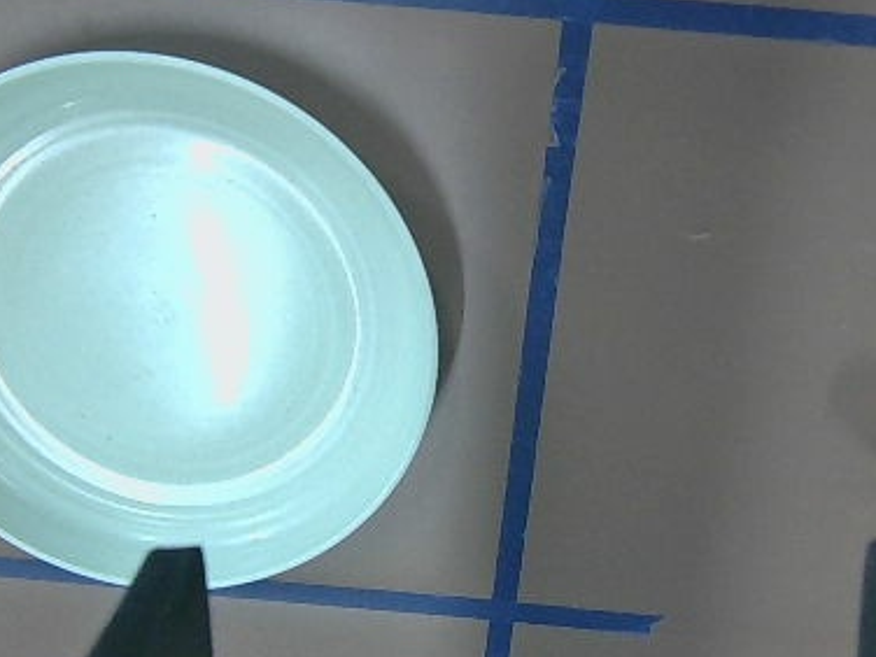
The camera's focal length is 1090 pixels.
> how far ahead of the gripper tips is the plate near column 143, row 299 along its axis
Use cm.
22.5 centimeters
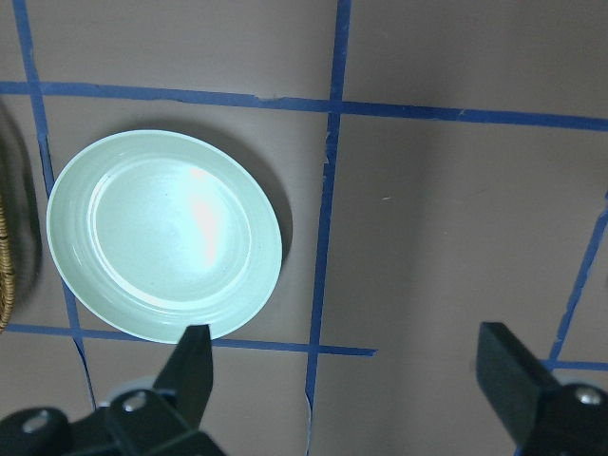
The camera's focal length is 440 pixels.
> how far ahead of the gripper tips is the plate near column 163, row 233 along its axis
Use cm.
22.9 centimeters
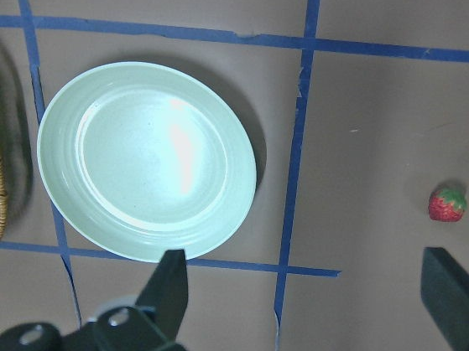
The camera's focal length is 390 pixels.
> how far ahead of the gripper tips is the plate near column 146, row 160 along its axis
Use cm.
21.1 centimeters
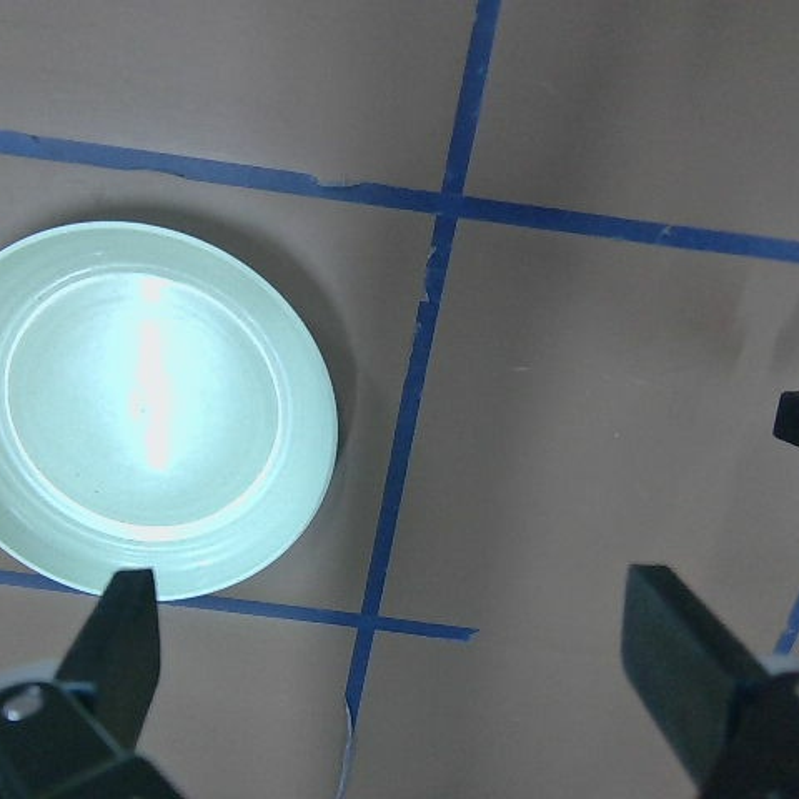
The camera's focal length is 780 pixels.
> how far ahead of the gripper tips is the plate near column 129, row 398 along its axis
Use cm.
22.7 centimeters
